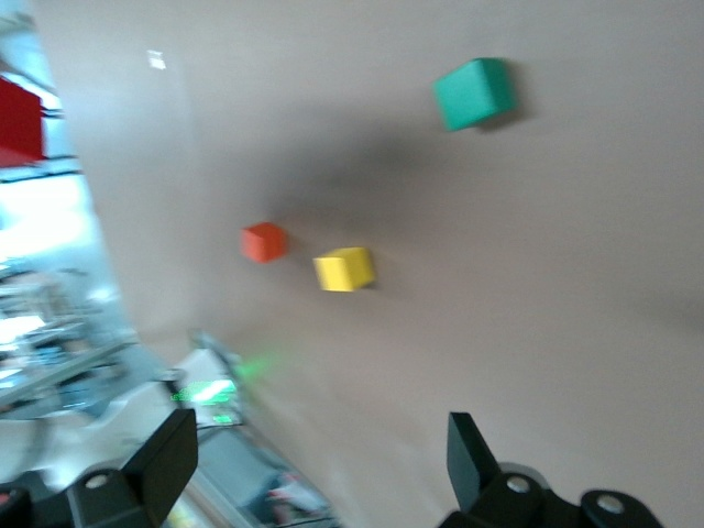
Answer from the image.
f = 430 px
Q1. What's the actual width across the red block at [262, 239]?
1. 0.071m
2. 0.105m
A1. 1

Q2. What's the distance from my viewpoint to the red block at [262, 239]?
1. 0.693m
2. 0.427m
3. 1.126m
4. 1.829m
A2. 1

